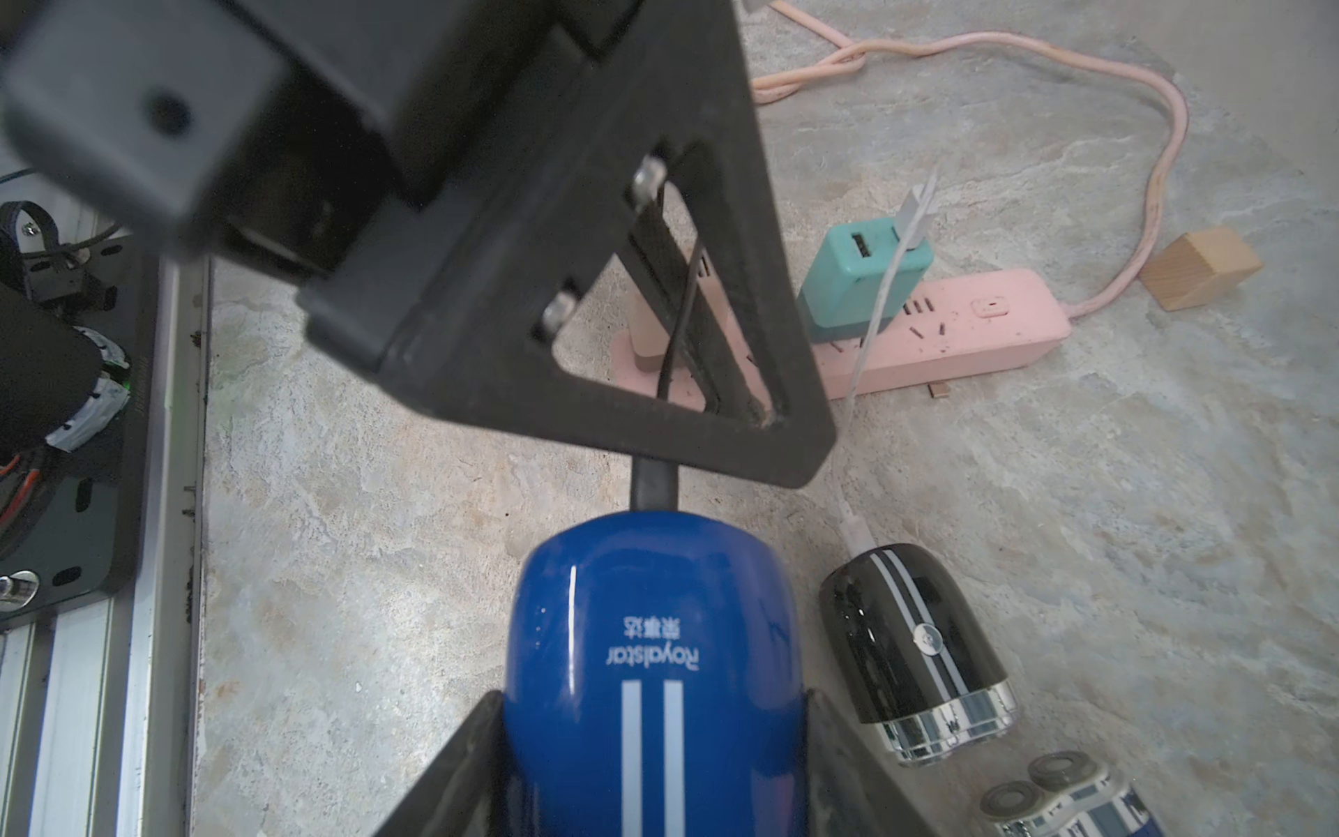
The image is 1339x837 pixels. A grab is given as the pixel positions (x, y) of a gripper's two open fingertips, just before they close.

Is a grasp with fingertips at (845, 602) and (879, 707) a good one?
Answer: No

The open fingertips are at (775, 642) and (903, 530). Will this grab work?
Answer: No

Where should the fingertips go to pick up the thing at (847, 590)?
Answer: [[855, 539], [962, 757]]

